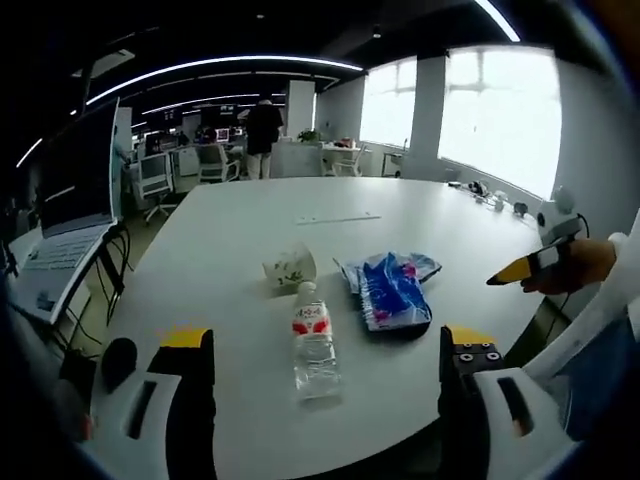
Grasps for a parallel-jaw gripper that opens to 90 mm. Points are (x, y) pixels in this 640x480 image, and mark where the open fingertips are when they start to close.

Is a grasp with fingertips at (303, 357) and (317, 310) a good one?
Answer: No

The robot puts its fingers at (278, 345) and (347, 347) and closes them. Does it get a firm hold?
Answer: Yes

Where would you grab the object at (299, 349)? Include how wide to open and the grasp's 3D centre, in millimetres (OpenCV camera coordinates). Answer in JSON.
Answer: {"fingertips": [[285, 334], [336, 330]], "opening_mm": 70, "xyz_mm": [-22, 128, 265]}

